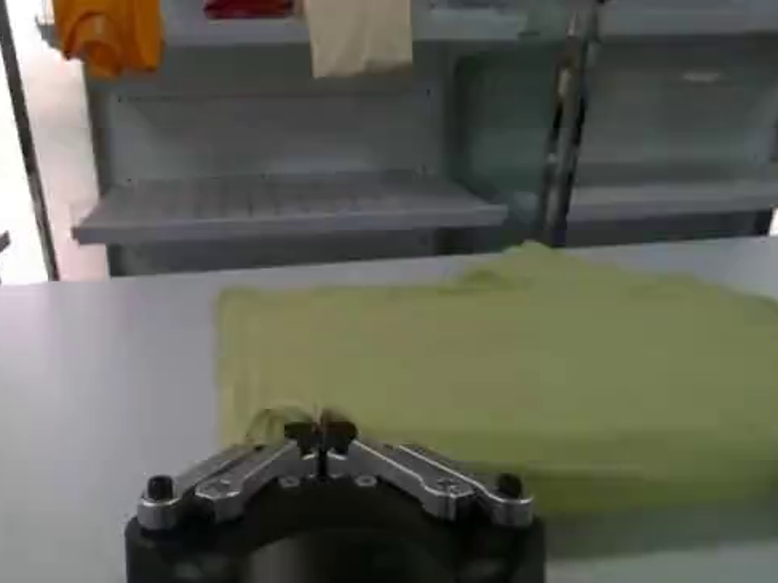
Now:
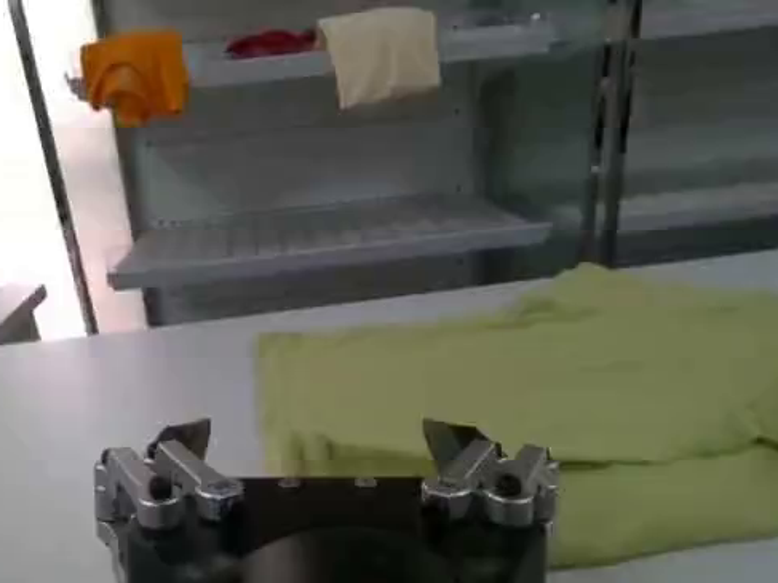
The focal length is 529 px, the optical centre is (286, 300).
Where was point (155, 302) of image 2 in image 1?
[119, 257]
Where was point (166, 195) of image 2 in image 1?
[136, 154]
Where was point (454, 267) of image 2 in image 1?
[416, 245]
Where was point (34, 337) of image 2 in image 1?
out of view
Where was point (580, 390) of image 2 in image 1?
[510, 351]
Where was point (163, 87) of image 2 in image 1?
[138, 41]
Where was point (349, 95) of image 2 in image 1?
[323, 65]
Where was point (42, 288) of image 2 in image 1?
[6, 234]
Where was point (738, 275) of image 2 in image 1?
[664, 261]
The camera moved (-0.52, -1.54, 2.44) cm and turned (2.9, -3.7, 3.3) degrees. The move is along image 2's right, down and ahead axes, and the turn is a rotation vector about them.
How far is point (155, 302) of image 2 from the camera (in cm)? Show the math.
Same point in image 1: (119, 257)
Lens distortion: small
Without the rotation = (119, 257) rotated by (-2.9, 3.7, -3.3) degrees = (155, 293)
Disparity in y = 293 - 302 = -9 px, too small to triangulate
Depth ≈ 141.7 cm
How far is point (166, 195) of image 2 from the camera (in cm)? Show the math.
Same point in image 1: (136, 154)
Lens distortion: small
Without the rotation = (136, 154) rotated by (-2.9, 3.7, -3.3) degrees = (167, 192)
Disparity in y = 192 - 195 = -3 px, too small to triangulate
Depth ≈ 135.2 cm
